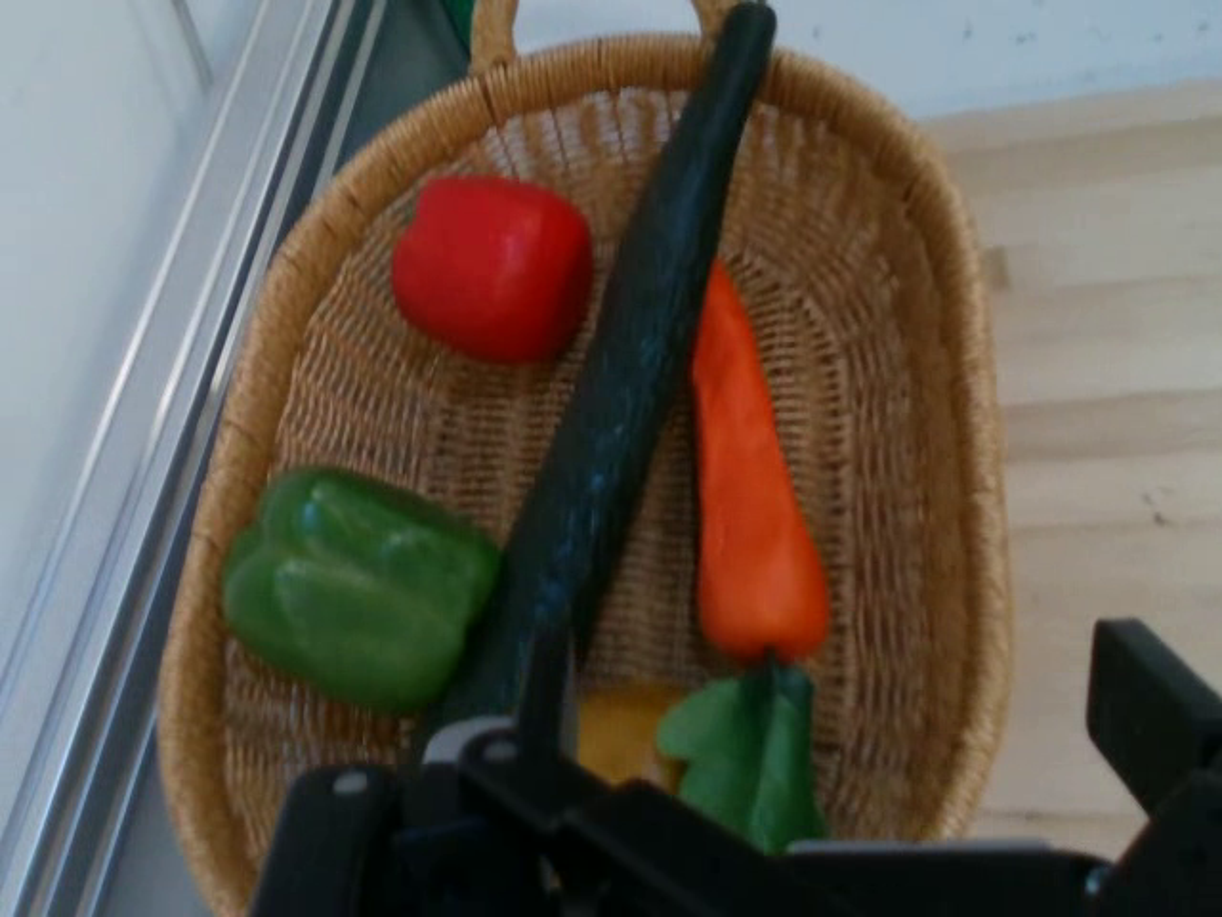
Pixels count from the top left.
<question>is the red round fruit thinner than 200 mm across
Answer yes or no.</question>
<answer>Yes.</answer>
<question>is the green bell pepper thinner than 40 mm across
Answer yes or no.</question>
<answer>No.</answer>
<question>So how far is the red round fruit at (493, 266) from the green bell pepper at (356, 585)? Reply in plain English.</question>
<answer>distance from the red round fruit to the green bell pepper is roughly 127 mm</answer>
<question>At what distance from the camera does the basket appear? Reply in plain English.</question>
<answer>The depth of the basket is 342 mm.</answer>
<question>Compute the norm of the vector from the dark cucumber at (619, 392) to the orange carrot at (751, 507). Reply in plain English.</question>
<answer>The vector from the dark cucumber to the orange carrot has a length of 60 mm.</answer>
